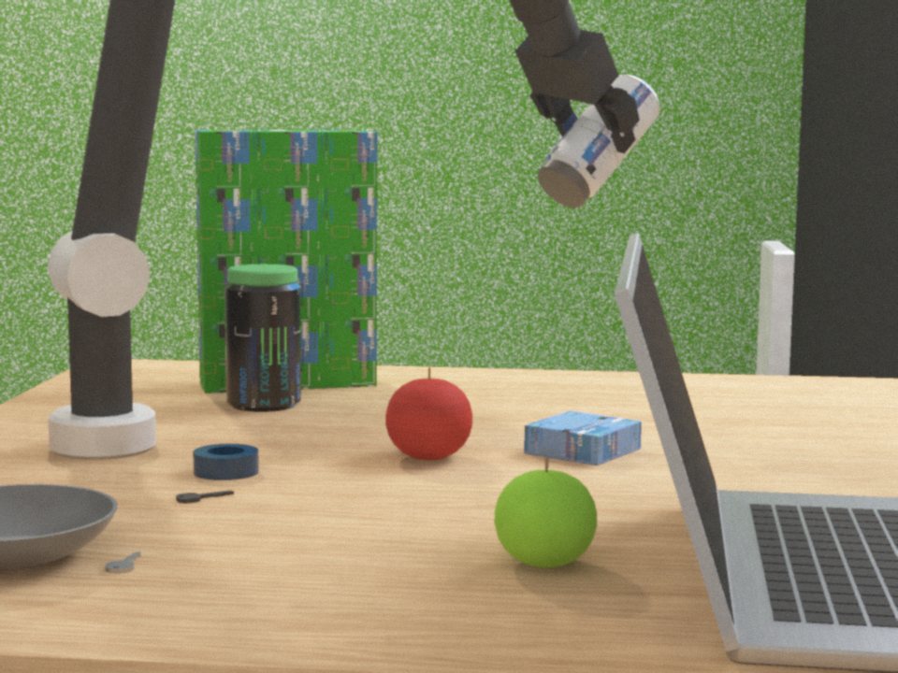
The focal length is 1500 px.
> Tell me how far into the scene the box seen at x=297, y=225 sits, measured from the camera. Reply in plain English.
Somewhere near 1.6 m.
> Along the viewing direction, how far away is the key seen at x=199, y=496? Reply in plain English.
I'd estimate 1.2 m.
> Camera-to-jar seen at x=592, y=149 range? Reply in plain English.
Somewhere near 1.5 m.
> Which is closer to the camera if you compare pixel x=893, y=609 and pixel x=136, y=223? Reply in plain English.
Pixel x=893, y=609 is closest.
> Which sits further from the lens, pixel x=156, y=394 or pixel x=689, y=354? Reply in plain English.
pixel x=689, y=354
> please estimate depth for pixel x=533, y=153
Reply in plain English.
Around 4.7 m.
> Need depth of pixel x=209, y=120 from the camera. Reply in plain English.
The camera is 4.3 m from pixel x=209, y=120.
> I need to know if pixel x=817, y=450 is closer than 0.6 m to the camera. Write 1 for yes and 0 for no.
0
